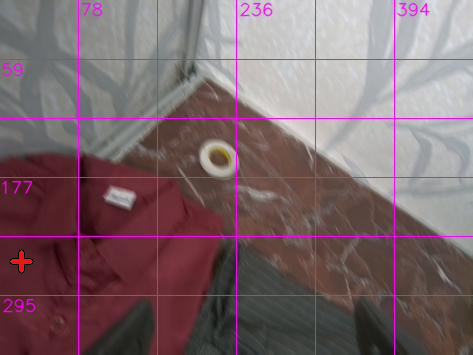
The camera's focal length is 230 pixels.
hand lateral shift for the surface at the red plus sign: Left by 9.4 inches.
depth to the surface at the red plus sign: 9.2 inches.
